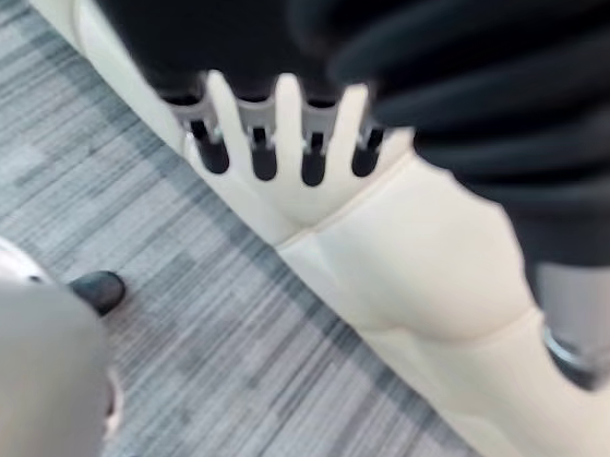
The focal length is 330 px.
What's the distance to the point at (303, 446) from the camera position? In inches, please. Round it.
The distance from the camera to the point at (303, 446) is 23in.
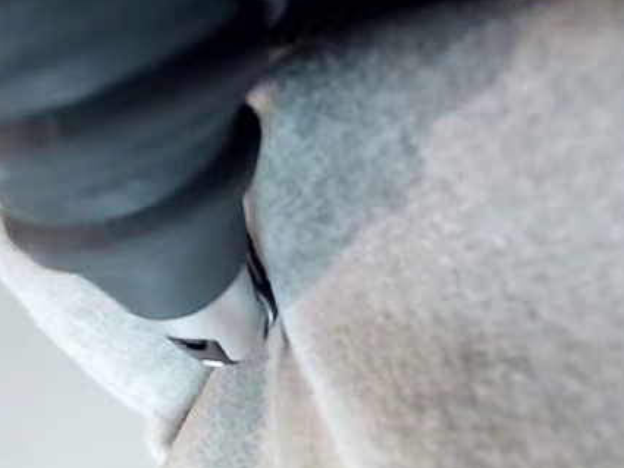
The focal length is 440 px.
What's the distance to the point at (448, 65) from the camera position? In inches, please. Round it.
The distance from the camera to the point at (448, 65) is 4in.
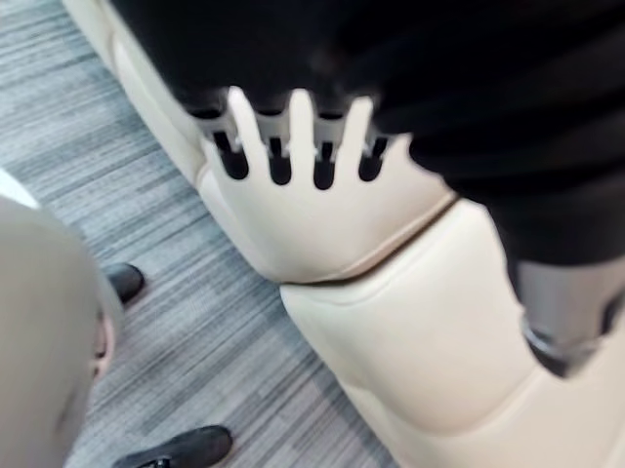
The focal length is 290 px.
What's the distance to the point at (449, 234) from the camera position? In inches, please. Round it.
The distance from the camera to the point at (449, 234) is 12in.
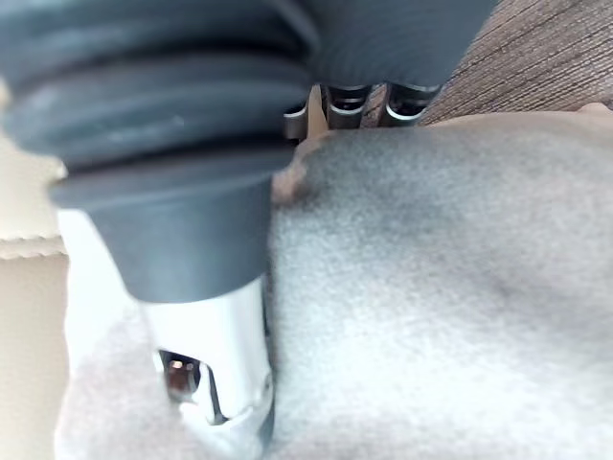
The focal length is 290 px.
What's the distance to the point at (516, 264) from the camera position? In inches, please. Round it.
The distance from the camera to the point at (516, 264) is 4in.
